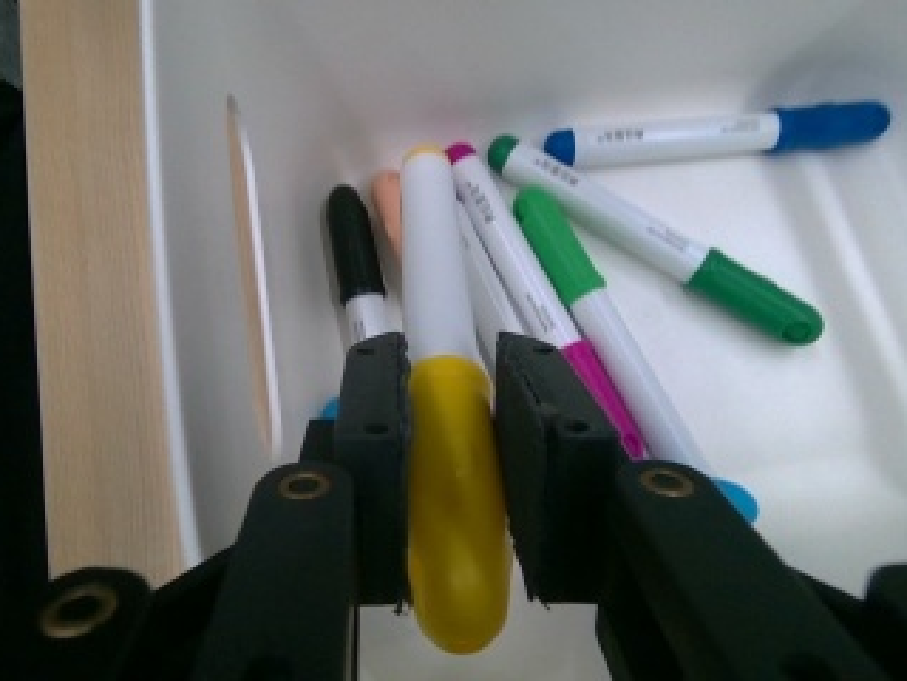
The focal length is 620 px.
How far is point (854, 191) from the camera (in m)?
0.241
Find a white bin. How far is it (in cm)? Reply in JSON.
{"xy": [848, 424], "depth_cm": 22.3}
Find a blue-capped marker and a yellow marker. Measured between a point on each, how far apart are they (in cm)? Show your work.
Blue-capped marker: pixel (823, 126), depth ≈ 23.3 cm
Yellow marker: pixel (460, 554), depth ≈ 8.7 cm
Gap in the image plane ≈ 19.0 cm
Depth gap = 23.3 − 8.7 = 14.6 cm
Straight-line distance = √(gap in the image plane² + depth gap²) = √(19.0² + 14.6²) = 24.0 cm
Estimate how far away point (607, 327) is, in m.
0.217
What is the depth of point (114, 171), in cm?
25.3
